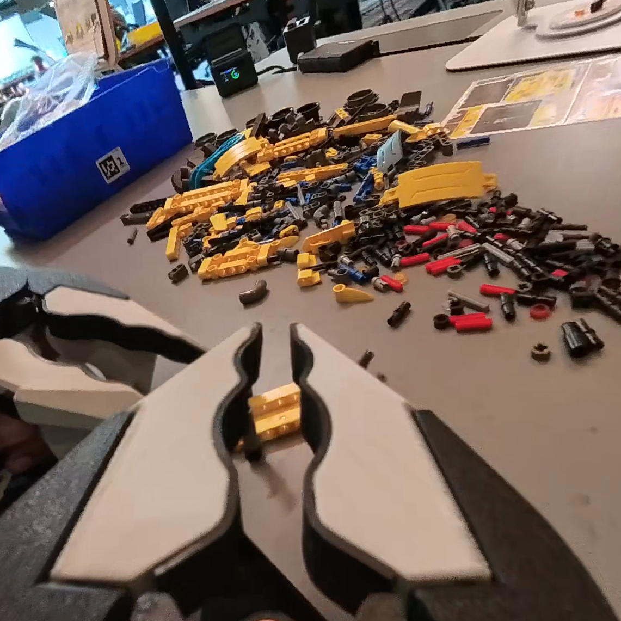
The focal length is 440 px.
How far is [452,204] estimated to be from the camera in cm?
30.6

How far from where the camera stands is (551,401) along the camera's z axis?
0.572ft

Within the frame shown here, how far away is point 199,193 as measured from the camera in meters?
0.453

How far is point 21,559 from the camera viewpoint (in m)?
0.058

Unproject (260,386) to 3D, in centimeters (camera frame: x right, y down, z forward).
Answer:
(-2.8, 4.2, 22.6)

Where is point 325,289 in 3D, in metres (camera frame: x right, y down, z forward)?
(0.008, -0.011, 0.279)

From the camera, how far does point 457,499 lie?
0.074 metres

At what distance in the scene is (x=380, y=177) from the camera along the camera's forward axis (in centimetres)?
36.3

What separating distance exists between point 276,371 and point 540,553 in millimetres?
175

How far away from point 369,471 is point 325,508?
12 mm

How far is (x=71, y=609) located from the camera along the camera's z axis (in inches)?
2.05

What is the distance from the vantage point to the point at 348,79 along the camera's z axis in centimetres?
65.9

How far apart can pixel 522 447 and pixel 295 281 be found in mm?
174

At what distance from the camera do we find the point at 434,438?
8.8 centimetres

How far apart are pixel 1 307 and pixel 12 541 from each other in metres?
0.181

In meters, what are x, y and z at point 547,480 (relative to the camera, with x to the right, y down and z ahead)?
(0.080, 0.059, 0.150)
